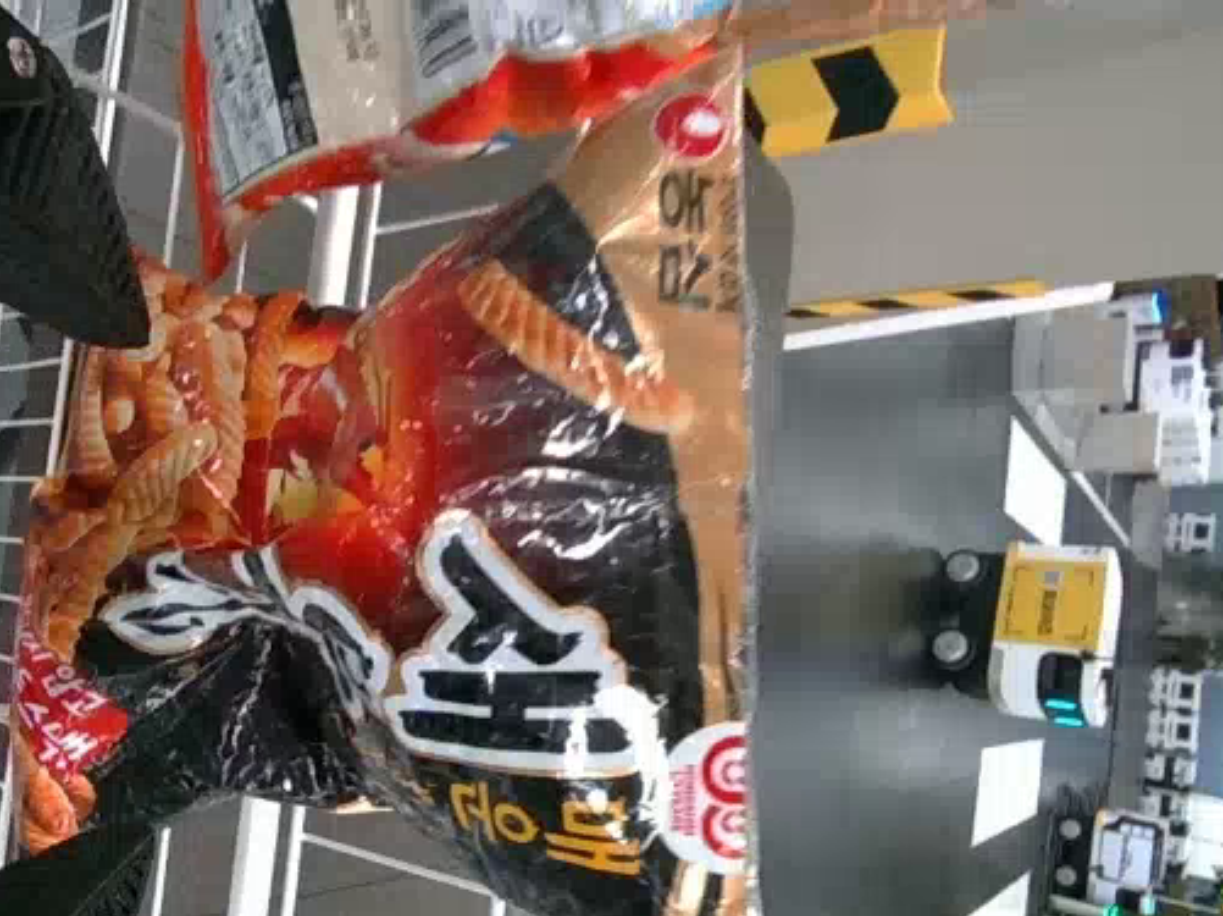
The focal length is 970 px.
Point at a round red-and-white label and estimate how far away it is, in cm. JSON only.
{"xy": [689, 123], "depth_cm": 16.3}
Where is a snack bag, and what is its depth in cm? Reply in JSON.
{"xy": [406, 555], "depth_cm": 16.4}
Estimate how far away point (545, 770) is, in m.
0.16
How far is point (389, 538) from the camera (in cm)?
16.6
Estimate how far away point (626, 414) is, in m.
0.16
